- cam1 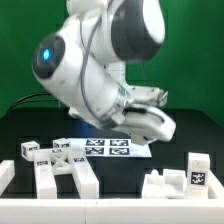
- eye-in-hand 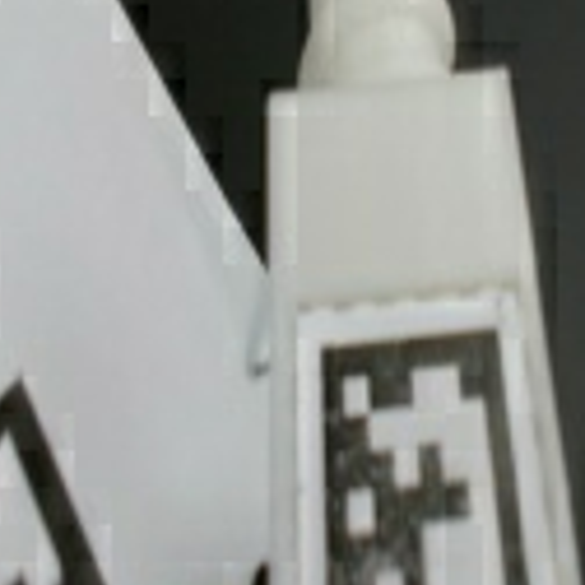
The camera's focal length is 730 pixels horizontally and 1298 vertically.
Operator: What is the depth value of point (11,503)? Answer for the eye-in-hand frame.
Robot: 16.5 centimetres
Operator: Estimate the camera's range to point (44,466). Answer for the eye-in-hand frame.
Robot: 16.7 centimetres
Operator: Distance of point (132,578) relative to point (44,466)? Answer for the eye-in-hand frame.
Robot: 2.5 centimetres
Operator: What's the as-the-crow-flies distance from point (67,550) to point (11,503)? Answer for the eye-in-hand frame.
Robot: 1.4 centimetres
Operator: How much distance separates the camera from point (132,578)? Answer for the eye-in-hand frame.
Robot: 15.8 centimetres
